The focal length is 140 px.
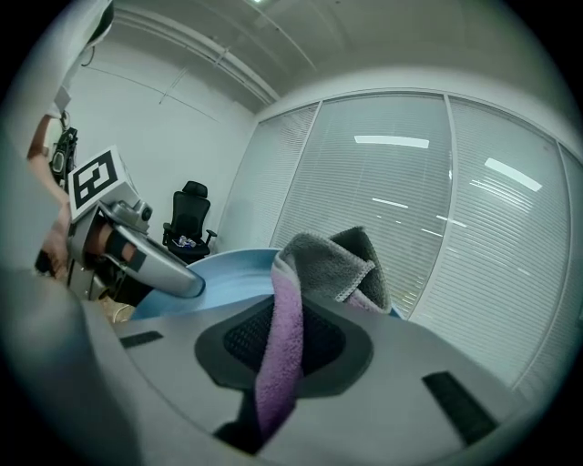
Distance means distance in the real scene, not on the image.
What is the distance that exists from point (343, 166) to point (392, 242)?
1.873ft

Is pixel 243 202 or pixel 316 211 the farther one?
pixel 243 202

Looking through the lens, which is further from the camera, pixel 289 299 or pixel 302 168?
pixel 302 168

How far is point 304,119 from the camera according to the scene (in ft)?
3.636

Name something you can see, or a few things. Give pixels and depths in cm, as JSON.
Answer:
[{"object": "cloth", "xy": [314, 264], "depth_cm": 11.2}, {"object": "plate", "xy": [219, 274], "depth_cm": 13.9}]

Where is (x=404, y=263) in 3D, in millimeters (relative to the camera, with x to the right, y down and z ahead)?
(572, 177, 551)

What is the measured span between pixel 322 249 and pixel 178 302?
0.158 meters

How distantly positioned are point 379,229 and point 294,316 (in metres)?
0.757

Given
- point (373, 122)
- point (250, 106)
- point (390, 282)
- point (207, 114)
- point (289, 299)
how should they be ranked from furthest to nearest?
point (250, 106) → point (207, 114) → point (373, 122) → point (390, 282) → point (289, 299)

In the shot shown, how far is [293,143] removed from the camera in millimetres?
1139

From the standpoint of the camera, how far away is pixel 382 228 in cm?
65.3

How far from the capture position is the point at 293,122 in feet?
3.920

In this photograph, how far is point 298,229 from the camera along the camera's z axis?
99.8cm

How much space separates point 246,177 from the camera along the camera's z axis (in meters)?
1.539

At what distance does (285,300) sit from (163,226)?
175.8 cm

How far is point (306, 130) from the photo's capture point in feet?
3.509

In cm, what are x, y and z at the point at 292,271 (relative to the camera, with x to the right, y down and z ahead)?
(0.2, 3.3, 10.2)

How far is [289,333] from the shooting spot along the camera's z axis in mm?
71
